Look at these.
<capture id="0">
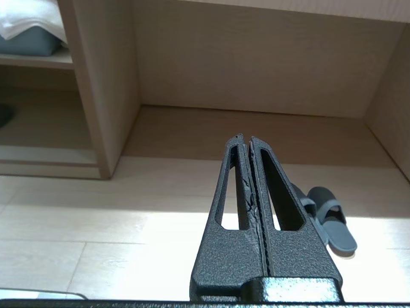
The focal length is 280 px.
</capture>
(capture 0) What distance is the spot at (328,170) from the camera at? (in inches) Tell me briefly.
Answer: The camera is 43.1 inches from the spot at (328,170).
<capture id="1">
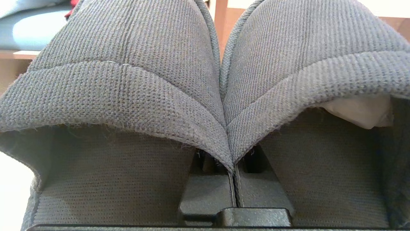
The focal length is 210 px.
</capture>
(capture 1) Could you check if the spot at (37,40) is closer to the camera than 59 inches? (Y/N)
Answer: Y
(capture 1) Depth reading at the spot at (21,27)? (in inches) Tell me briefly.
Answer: Close to 25.4 inches.
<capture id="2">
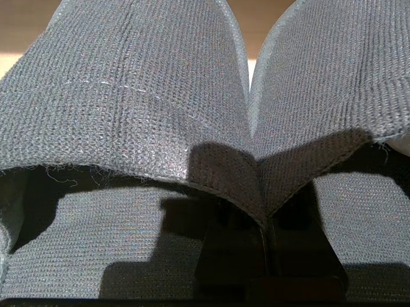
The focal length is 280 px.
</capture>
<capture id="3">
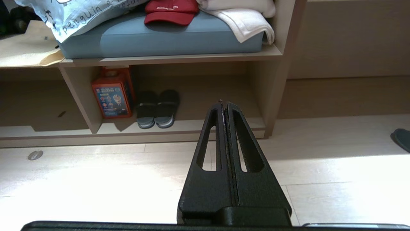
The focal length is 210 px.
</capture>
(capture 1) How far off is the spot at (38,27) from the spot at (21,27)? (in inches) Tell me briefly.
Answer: About 1.9 inches, straight-line.
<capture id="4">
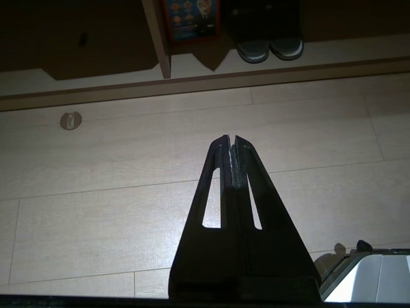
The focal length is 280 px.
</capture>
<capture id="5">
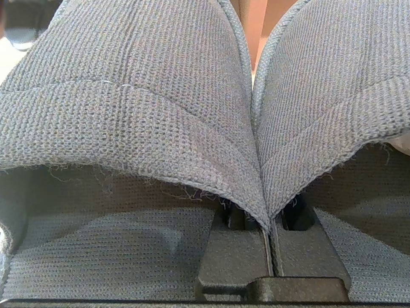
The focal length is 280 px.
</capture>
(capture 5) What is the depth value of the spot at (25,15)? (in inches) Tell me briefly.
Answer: Depth: 29.3 inches.
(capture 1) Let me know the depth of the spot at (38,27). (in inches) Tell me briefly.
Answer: Roughly 25.6 inches.
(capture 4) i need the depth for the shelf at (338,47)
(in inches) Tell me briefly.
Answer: Approximately 28.6 inches.
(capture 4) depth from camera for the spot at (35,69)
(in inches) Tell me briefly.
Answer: Approximately 28.6 inches.
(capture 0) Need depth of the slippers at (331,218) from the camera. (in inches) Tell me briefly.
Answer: 35.0 inches, roughly.
